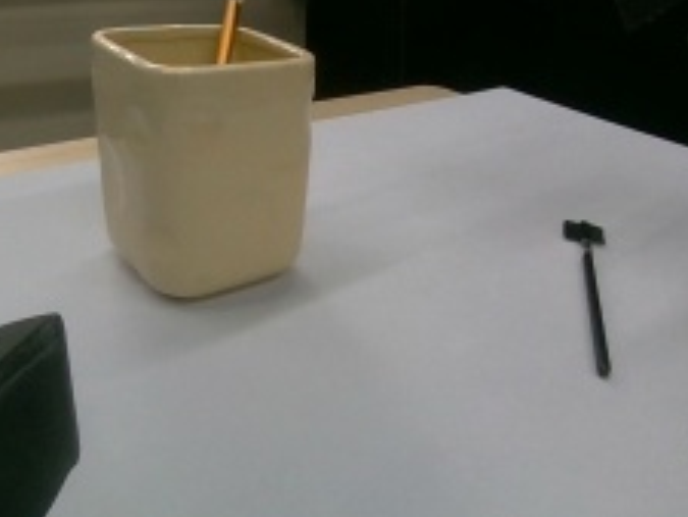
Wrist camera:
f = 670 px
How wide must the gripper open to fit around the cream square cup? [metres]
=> From the image, the width of the cream square cup is estimated at 0.095 meters.
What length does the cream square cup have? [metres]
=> The physical length of the cream square cup comes to roughly 0.137 meters.
